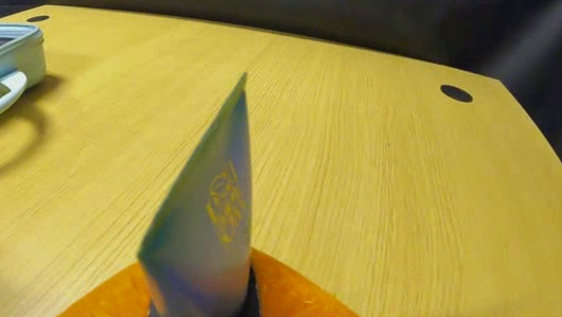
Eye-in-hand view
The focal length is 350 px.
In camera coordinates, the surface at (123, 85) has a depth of 38.5 cm.
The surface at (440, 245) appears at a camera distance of 25.3 cm.
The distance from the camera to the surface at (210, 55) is 49.1 cm.
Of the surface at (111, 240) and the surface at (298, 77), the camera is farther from the surface at (298, 77).
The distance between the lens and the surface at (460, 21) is 55.3 cm.
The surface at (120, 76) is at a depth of 40.2 cm.
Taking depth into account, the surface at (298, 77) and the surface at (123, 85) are 24.1 cm apart.
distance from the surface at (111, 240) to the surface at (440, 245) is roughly 25.2 cm
